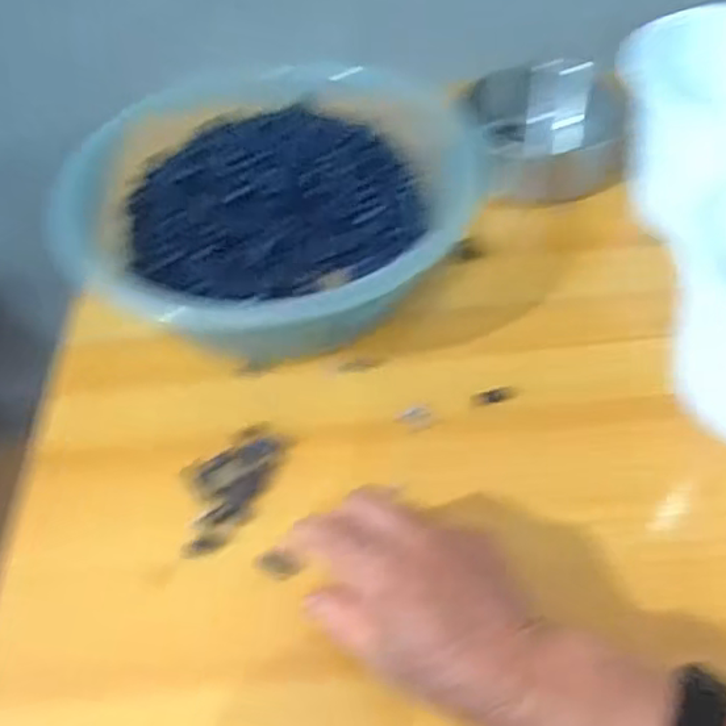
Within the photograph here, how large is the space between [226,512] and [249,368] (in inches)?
4.17

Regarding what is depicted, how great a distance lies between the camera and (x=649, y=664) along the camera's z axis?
0.945 feet

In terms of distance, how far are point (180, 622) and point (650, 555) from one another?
0.251 metres

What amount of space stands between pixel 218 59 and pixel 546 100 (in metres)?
0.568

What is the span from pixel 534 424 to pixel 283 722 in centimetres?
22.1

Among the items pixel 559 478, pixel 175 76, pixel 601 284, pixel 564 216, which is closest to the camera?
pixel 559 478

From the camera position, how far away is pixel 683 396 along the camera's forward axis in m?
0.451

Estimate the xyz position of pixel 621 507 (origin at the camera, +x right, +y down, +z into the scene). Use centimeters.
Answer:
(14.5, 8.1, 42.1)

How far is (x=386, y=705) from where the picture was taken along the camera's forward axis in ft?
1.195

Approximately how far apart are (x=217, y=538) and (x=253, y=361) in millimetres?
128

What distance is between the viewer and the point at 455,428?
458 millimetres

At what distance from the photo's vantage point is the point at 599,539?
16.05 inches

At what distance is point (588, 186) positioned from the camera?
595 millimetres

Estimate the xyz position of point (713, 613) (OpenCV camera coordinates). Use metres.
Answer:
(0.177, 0.127, 0.379)

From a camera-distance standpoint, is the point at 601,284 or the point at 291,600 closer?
the point at 291,600

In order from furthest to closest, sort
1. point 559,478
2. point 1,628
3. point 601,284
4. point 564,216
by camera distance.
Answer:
1. point 564,216
2. point 601,284
3. point 559,478
4. point 1,628

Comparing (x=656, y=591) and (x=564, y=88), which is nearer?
(x=656, y=591)

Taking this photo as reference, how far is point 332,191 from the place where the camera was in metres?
0.556

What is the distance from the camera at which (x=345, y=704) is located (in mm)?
369

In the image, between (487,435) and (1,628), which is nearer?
(1,628)

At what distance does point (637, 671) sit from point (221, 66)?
0.956 m

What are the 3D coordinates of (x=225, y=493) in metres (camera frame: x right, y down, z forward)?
(-0.080, 0.076, 0.437)

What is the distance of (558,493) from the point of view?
0.428 metres
